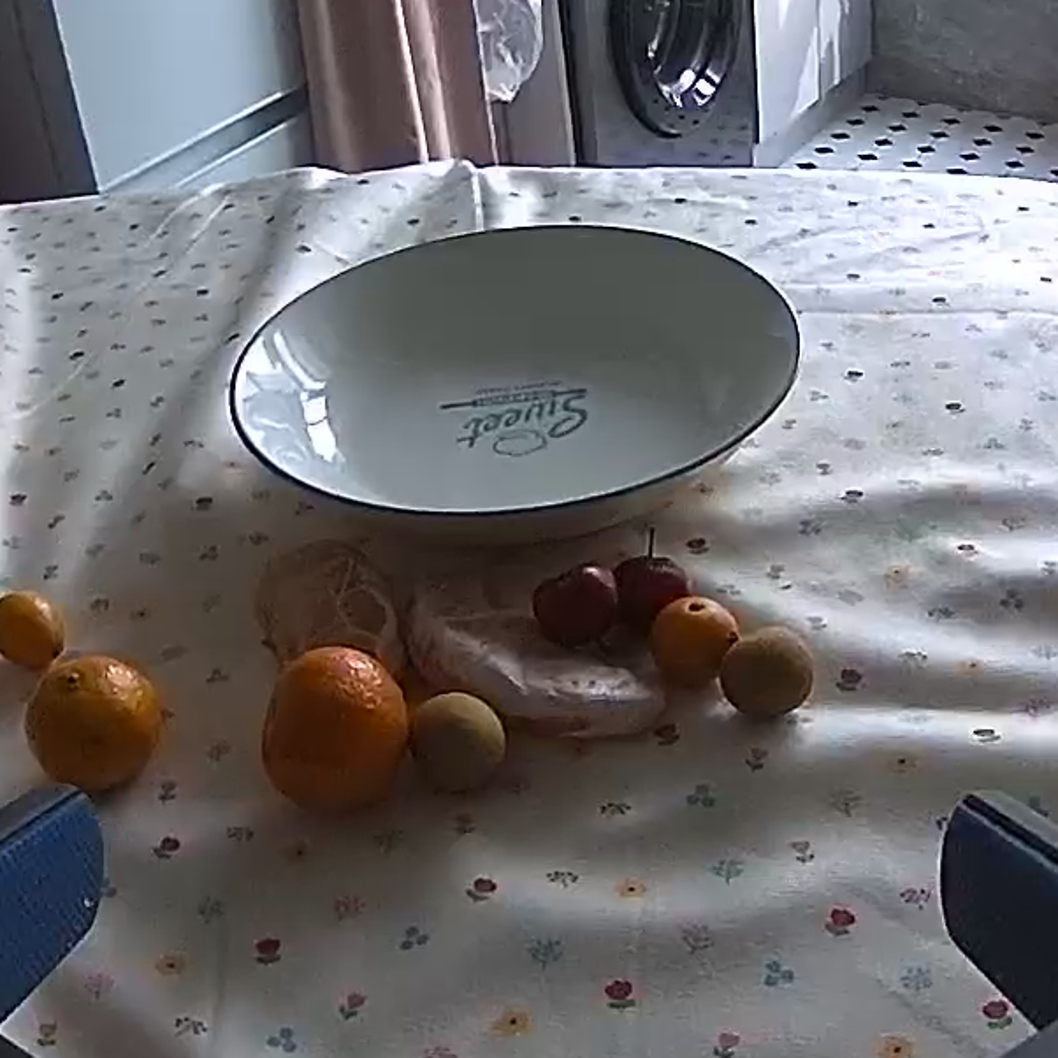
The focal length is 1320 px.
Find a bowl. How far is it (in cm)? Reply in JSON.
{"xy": [287, 380], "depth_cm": 49.2}
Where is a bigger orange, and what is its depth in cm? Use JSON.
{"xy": [94, 723], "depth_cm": 34.9}
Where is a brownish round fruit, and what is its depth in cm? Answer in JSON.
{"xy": [457, 740], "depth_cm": 34.0}
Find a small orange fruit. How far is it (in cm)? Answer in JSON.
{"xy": [695, 638], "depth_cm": 36.6}
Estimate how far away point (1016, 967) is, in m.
0.111
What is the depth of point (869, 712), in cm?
35.6
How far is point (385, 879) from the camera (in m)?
0.327
